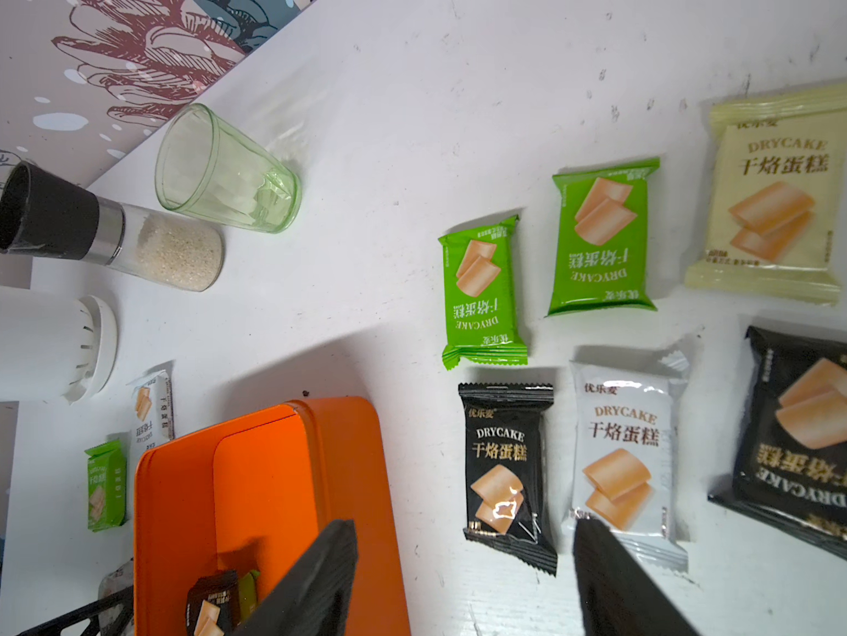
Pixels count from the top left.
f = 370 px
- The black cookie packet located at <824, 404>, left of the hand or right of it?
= right
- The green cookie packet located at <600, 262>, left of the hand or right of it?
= right
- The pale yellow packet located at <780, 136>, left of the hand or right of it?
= right
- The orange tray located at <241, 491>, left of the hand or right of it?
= left
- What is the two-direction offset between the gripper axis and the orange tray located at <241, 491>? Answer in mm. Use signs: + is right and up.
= (-181, -161)
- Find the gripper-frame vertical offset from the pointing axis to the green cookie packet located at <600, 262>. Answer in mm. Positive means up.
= 31
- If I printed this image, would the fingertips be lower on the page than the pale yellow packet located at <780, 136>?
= yes
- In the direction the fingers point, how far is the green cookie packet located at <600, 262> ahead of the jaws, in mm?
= 121
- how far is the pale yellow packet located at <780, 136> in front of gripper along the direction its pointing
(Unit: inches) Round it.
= 5
